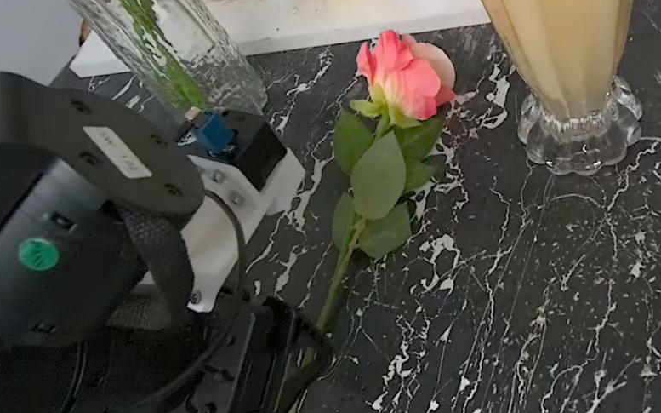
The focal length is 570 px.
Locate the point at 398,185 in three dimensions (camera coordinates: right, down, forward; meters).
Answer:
(0.053, -0.015, 0.431)

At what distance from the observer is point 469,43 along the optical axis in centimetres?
50.0

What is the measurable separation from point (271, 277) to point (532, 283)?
0.651 ft

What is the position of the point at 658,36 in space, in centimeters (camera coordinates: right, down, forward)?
(26.3, -12.9, 40.7)

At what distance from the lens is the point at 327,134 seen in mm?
519

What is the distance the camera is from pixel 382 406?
36.7cm

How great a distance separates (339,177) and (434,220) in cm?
9.8

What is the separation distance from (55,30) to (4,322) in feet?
2.300

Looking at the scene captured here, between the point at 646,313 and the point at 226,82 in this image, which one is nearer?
the point at 646,313

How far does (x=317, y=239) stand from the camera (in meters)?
0.462

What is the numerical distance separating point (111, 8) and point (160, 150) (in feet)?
0.904

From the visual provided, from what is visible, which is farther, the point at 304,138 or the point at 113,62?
the point at 113,62

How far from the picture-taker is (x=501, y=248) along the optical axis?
0.381 metres

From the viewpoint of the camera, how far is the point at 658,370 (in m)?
0.293

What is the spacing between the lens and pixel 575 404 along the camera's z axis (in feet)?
1.010

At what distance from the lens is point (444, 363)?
1.181 ft

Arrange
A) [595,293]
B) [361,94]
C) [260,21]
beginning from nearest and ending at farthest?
1. [595,293]
2. [361,94]
3. [260,21]

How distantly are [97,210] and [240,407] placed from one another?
0.430 ft

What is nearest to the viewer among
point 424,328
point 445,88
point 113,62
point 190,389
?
point 190,389

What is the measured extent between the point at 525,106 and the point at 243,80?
267 mm

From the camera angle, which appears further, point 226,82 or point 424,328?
point 226,82

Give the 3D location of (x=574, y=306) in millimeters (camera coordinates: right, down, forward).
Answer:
(151, 59, 335)

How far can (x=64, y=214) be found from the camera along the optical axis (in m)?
0.209
